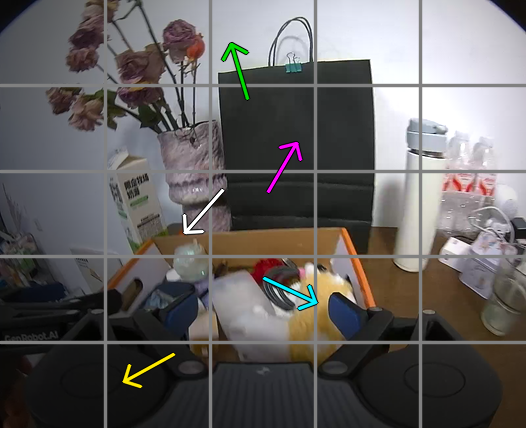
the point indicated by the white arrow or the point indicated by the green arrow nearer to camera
The point indicated by the green arrow

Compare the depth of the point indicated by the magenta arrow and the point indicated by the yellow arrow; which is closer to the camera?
The point indicated by the yellow arrow

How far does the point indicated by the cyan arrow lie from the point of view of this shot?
8.5 inches

